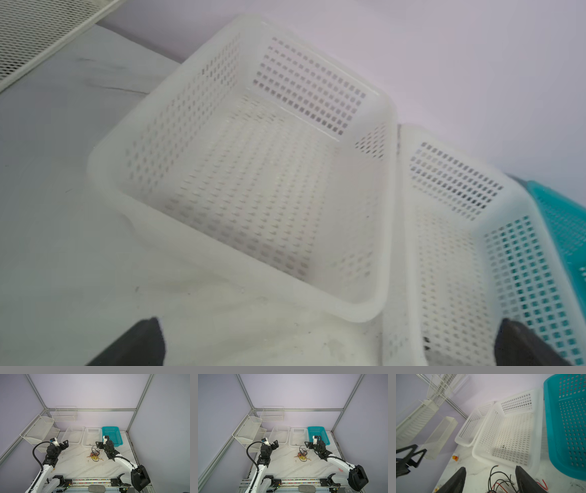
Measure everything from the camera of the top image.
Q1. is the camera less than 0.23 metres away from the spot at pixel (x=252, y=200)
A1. no

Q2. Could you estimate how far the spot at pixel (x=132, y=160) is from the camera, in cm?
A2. around 31.2 centimetres

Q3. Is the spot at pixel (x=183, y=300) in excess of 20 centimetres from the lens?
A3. yes

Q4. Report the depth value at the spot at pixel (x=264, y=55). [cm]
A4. around 50.6 centimetres

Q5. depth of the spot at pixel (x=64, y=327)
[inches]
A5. around 11.9 inches

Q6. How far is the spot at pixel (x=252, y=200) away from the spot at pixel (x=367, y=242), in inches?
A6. around 5.9 inches

